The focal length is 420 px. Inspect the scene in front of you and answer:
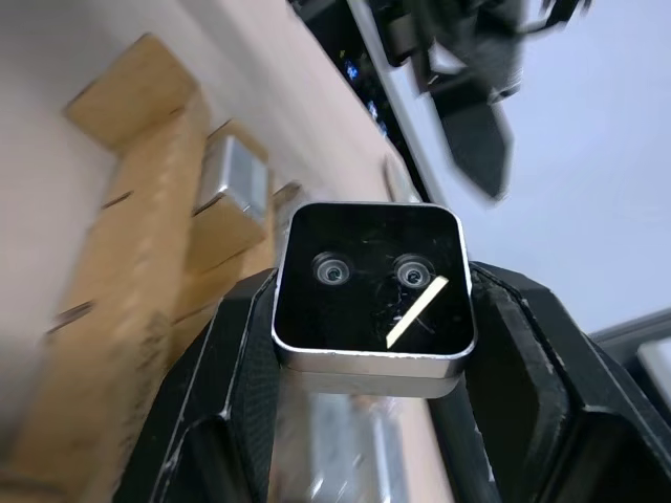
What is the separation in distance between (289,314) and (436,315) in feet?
0.10

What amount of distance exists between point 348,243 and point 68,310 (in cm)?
7.9

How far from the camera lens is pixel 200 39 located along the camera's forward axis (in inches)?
10.89

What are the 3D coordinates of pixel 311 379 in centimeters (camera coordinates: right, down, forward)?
(-0.4, 2.8, 8.9)

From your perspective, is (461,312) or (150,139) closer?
(461,312)

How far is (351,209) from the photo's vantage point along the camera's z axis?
103 millimetres

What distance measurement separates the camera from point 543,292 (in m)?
0.07

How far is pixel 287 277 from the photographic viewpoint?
9.3cm

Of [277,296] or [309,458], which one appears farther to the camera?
[309,458]

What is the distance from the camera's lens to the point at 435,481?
294mm

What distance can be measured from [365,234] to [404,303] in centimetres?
2.0

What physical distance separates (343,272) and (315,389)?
0.087 feet

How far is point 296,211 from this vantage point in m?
0.10

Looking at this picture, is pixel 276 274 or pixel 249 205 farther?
pixel 249 205

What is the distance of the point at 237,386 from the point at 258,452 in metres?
0.01

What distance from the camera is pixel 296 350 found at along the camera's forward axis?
0.267ft

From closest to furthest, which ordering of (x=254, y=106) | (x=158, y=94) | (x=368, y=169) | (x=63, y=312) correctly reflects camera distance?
(x=63, y=312)
(x=158, y=94)
(x=254, y=106)
(x=368, y=169)

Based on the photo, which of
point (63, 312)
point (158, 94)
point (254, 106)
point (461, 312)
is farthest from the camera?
point (254, 106)

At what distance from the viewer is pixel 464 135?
184 millimetres

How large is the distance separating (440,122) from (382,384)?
14.1cm

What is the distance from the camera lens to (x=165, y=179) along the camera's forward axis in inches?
5.14

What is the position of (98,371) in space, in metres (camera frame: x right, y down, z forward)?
(-0.051, 0.027, 0.091)

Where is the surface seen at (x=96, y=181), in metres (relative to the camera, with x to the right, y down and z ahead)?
(-0.085, -0.025, 0.149)
